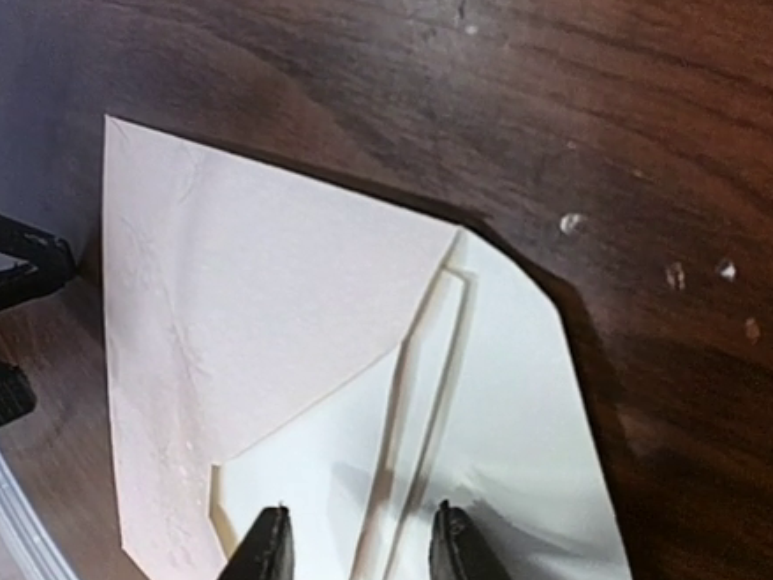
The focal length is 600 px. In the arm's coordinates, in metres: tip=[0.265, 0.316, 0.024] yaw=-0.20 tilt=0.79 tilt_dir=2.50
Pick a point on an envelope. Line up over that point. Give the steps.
Envelope: pixel (330, 355)
Spot straight below the gripper: (396, 515)
Offset right in the picture ≈ -0.015 m
Offset up in the picture ≈ 0.029 m
Picture right, in the arm's axes = (cos(yaw), sin(yaw)) = (cos(-0.20), sin(-0.20)) = (0.980, -0.199)
Picture up, in the arm's axes = (-sin(yaw), cos(yaw)) = (0.199, 0.980)
Move = offset right · picture right + offset up · picture up = -0.015 · (0.980, -0.199) + 0.029 · (0.199, 0.980) = (-0.009, 0.031) m
Goal = tip + move = (0.265, 0.316) + (-0.009, 0.031) = (0.256, 0.347) m
Length of the move = √((-0.009)² + 0.031²) = 0.032 m
Already lined up (within 0.02 m)? 0.032 ≥ 0.02, so no
